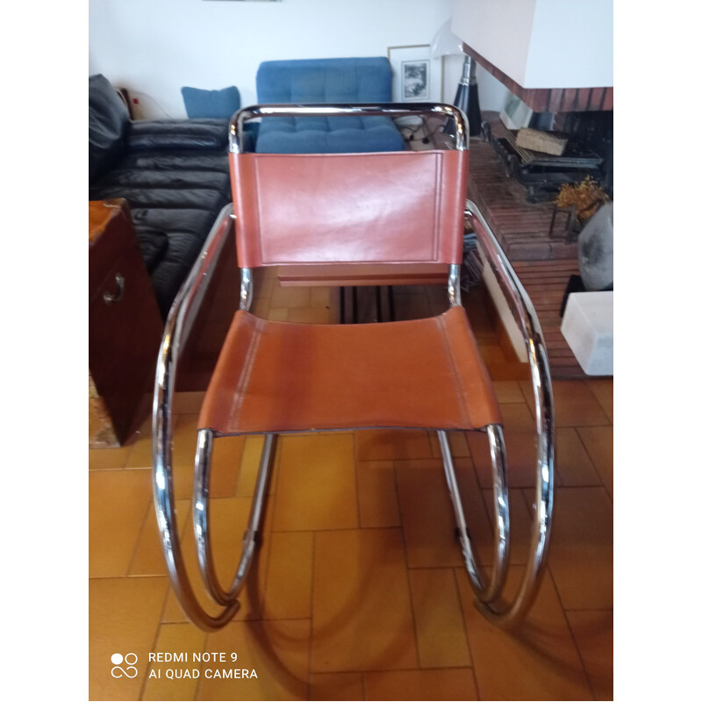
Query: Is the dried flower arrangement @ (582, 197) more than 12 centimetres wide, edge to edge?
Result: yes
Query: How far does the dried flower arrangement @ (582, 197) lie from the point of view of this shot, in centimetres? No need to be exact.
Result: Looks like 237 centimetres.
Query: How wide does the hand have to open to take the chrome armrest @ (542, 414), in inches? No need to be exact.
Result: Approximately 1 inch.
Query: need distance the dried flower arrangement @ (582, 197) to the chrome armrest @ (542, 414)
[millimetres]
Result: About 1446 millimetres, straight-line.
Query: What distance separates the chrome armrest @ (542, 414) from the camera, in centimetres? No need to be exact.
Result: The chrome armrest @ (542, 414) sits about 114 centimetres away.
